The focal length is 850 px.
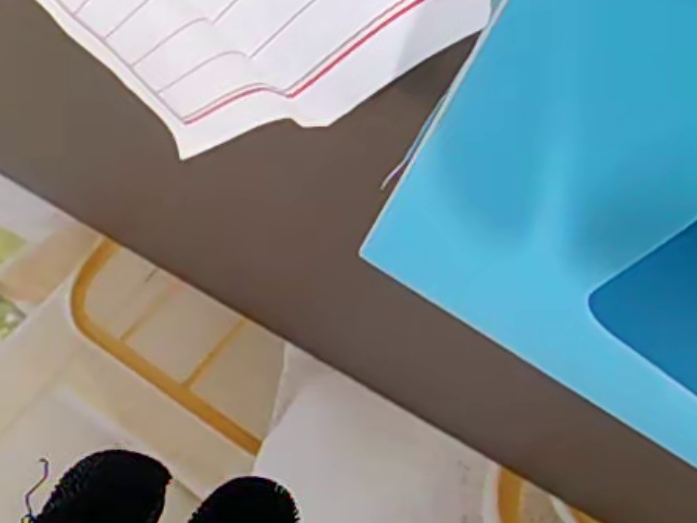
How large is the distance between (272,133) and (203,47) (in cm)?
4.8

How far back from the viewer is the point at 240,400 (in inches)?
20.21

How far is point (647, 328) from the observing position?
22.4 cm

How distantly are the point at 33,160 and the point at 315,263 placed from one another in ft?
0.74

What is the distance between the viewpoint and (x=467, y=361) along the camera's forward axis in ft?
1.44

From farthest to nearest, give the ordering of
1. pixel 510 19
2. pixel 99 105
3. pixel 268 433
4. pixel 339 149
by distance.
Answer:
1. pixel 268 433
2. pixel 99 105
3. pixel 339 149
4. pixel 510 19

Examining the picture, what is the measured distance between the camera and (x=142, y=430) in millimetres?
492

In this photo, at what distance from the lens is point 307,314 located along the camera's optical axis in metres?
0.51

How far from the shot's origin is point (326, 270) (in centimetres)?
43.9

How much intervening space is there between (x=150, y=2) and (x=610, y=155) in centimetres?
20.2

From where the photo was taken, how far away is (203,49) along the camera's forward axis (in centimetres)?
32.2

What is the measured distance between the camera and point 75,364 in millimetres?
511

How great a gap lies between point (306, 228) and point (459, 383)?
0.12 m

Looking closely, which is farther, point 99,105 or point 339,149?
point 99,105

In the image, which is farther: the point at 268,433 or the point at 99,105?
the point at 268,433

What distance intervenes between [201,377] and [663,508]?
0.24 meters

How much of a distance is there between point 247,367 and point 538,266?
338 millimetres

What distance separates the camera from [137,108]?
39.6cm

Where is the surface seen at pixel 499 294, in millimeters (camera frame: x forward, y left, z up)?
(231, -35, -8)

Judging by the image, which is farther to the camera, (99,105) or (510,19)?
(99,105)

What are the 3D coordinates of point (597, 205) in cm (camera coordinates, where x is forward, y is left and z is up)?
(18.1, -4.4, 1.0)

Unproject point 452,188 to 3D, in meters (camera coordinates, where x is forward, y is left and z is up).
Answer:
(0.206, -0.021, 0.016)

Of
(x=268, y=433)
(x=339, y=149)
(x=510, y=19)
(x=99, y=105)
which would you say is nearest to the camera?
(x=510, y=19)
